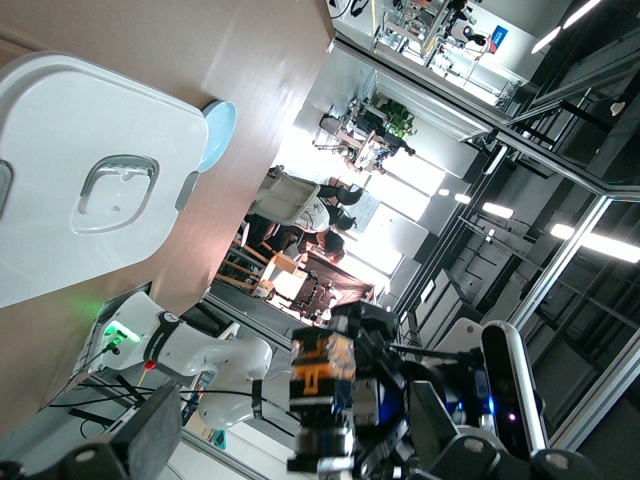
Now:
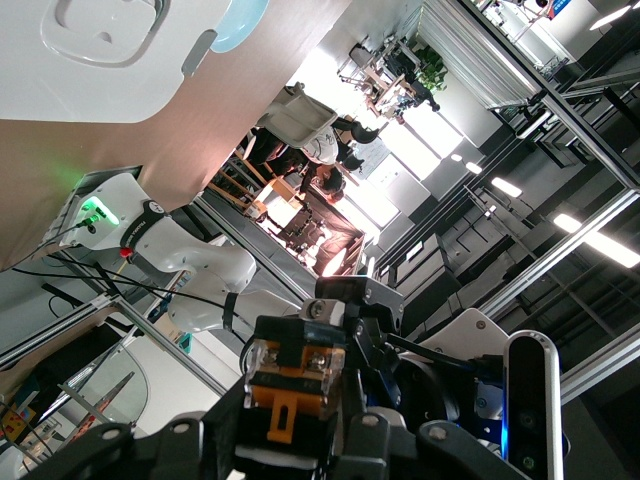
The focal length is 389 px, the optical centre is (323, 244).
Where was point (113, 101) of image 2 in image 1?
[125, 250]
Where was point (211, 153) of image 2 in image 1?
[211, 252]
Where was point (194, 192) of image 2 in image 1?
[202, 290]
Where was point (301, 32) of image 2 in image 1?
[270, 131]
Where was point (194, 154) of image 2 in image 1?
[196, 257]
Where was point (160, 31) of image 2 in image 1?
[154, 188]
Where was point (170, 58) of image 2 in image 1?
[165, 203]
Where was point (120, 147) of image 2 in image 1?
[131, 271]
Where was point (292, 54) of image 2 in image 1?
[266, 150]
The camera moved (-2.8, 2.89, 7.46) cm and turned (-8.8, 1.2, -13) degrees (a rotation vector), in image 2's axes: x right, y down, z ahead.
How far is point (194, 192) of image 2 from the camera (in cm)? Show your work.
Same point in image 1: (202, 290)
Lens distortion: small
With the camera's turn undone = (202, 290) rotated by (8.8, -1.2, 13) degrees = (193, 201)
Shift in y = 201 - 192 = 9 px, too small to triangulate
Estimated depth: about 155.0 cm
